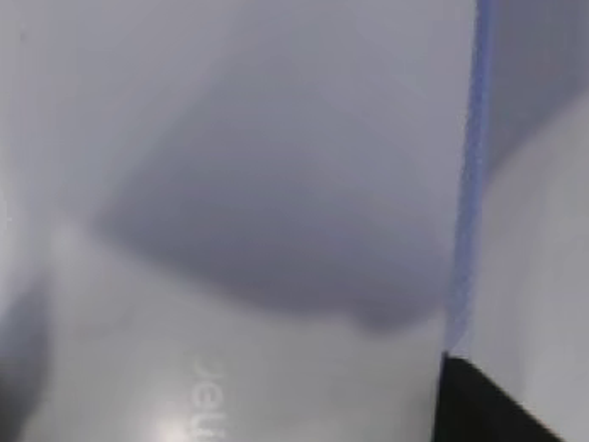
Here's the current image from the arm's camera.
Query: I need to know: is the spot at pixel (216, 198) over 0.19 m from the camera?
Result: No.
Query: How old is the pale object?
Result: The photo doesn't show how old it is.
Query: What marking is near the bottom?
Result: There are faint, pale letters turned sideways on the greyish surface.
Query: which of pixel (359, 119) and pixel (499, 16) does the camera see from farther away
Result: Pixel (499, 16).
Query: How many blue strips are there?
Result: Just one
